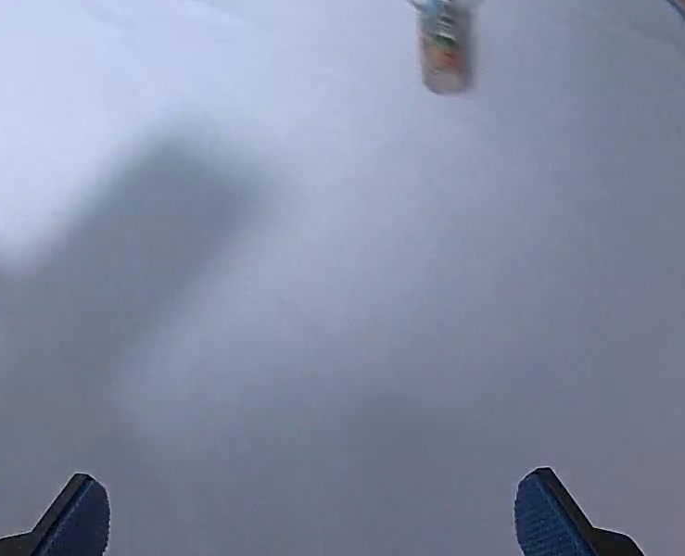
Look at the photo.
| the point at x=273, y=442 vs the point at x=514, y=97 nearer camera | point at x=273, y=442 |
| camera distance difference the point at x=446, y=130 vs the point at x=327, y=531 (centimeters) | 7.6 |
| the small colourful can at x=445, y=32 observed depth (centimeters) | 25.6 |
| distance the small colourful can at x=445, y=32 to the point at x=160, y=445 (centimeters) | 22.4 |
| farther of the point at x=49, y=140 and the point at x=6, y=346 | point at x=49, y=140 |
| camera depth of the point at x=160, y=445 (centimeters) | 19.7 |
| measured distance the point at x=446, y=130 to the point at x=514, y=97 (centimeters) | 4.1 |
